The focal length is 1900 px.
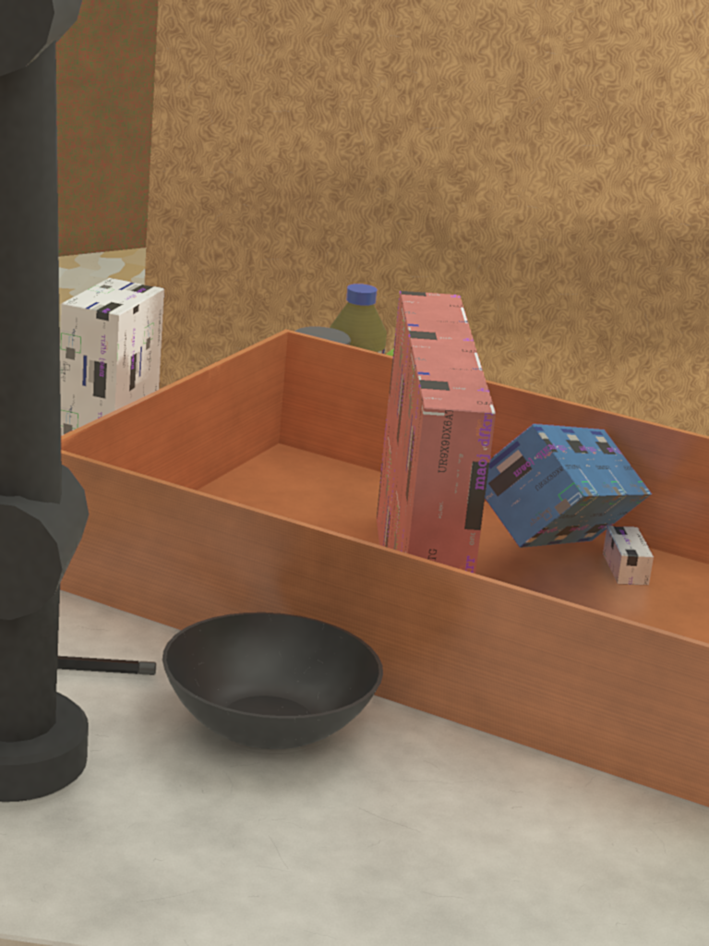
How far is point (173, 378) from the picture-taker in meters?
2.229

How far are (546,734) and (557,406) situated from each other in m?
0.439

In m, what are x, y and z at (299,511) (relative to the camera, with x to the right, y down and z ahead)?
(-0.050, 0.035, 1.740)

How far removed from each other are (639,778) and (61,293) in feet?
10.303

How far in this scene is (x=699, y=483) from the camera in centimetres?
169.3

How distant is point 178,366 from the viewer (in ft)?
7.293

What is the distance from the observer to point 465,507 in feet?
4.662

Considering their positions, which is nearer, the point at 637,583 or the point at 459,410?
the point at 459,410

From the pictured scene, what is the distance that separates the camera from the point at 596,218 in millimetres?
2106

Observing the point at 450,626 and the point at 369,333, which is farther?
the point at 369,333

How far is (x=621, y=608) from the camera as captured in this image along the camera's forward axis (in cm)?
161.1

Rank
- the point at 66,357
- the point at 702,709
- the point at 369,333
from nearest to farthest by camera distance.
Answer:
1. the point at 702,709
2. the point at 66,357
3. the point at 369,333

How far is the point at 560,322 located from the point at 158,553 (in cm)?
80.0

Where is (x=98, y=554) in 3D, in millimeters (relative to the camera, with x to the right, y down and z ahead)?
(-206, 66, 1525)

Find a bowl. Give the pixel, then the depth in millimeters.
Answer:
(271, 677), 1432 millimeters

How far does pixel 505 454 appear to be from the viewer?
1548 mm

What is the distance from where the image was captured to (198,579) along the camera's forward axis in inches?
58.44

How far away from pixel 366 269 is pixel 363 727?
866 millimetres
